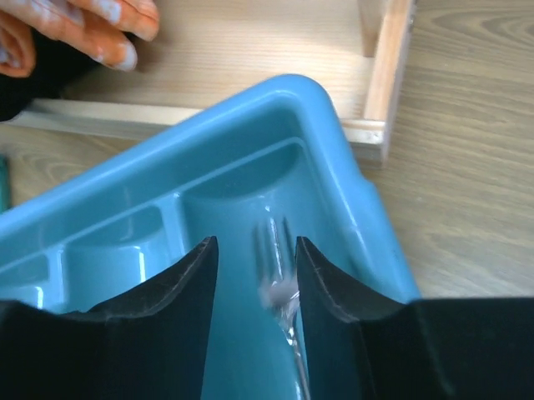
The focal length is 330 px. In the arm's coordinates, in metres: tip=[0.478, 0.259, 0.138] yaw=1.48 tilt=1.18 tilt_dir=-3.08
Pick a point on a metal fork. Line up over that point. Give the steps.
Metal fork: pixel (275, 251)
Where the gripper would land: (313, 266)
Gap right in the picture: about -0.026 m
Gap up in the picture: about 0.012 m
Picture right, in the arm's axes = (cos(yaw), sin(yaw)) = (cos(1.48), sin(1.48)) = (0.091, 0.996)
Picture up, in the arm's axes = (-sin(yaw), cos(yaw)) = (-0.996, 0.091)
Move = gap right * picture right + gap up * picture up = -0.026 * (0.091, 0.996) + 0.012 * (-0.996, 0.091) = (-0.014, -0.025) m
New position = tip + move = (0.478, 0.259) + (-0.014, -0.025) = (0.464, 0.234) m
Distance to move = sqrt((-0.014)^2 + (-0.025)^2) = 0.029 m
Lined up before moving (within 0.02 m)? 0.029 >= 0.02, so no
